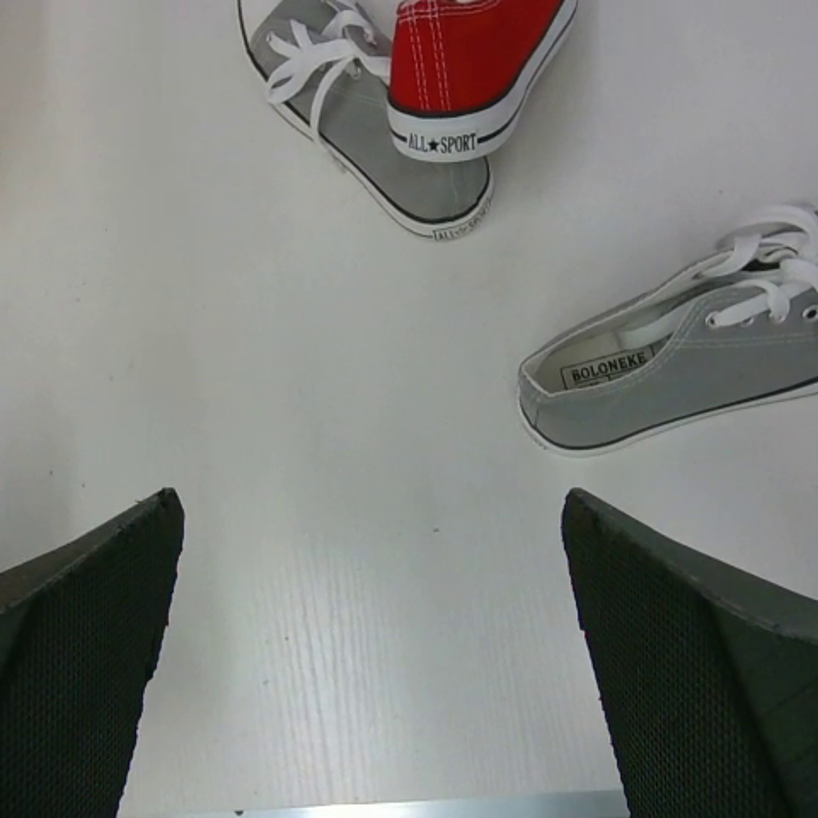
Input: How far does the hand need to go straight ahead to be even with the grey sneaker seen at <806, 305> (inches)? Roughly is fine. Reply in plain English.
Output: Along the tool axis, the grey sneaker seen at <806, 305> sits beyond the tool tip by 6 inches.
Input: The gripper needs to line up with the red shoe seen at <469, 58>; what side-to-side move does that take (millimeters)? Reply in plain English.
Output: To be in line with the red shoe seen at <469, 58>, the fingertips should slide 46 millimeters to the right.
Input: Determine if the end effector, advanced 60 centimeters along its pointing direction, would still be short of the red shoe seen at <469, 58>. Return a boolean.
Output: false
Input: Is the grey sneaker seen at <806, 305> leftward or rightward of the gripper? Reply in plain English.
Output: From the hand's current position, the grey sneaker seen at <806, 305> is to the right.
